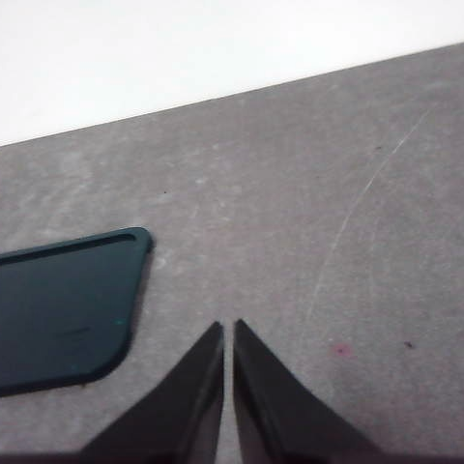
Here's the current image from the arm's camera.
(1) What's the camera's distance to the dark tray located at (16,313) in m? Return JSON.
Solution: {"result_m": 0.341}
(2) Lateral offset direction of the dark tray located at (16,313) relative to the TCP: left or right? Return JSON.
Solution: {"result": "left"}
